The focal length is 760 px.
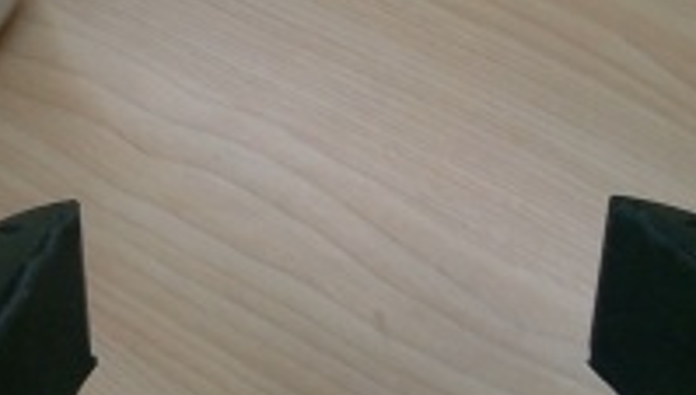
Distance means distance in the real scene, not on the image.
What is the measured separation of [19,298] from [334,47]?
21.1 cm

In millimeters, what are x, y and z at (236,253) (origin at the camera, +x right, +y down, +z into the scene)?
(-35, 17, 233)

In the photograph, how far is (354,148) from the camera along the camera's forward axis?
0.252 m

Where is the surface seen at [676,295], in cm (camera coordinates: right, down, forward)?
(3.6, 1.1, 8.7)

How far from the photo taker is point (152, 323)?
0.222 metres

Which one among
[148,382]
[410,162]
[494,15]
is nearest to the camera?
[148,382]

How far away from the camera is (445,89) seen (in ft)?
0.863

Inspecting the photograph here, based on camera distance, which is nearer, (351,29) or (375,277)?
(375,277)

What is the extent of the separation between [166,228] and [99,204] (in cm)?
2.5

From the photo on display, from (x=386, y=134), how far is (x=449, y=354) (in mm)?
76

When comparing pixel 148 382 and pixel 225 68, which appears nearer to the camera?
pixel 148 382

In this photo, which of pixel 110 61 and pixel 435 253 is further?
pixel 110 61

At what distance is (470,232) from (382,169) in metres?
0.034

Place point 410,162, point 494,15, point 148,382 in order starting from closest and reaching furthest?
point 148,382
point 410,162
point 494,15

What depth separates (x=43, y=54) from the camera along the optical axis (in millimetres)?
271

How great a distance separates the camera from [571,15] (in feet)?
0.914

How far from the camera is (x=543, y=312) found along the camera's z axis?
22.5cm

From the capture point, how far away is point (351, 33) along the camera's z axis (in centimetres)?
27.5

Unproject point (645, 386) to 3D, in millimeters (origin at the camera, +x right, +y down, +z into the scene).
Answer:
(35, 22, 94)

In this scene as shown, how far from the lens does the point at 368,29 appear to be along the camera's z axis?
0.904 ft

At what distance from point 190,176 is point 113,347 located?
0.061 meters

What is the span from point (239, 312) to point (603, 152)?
12.6 centimetres

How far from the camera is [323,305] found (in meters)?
0.225
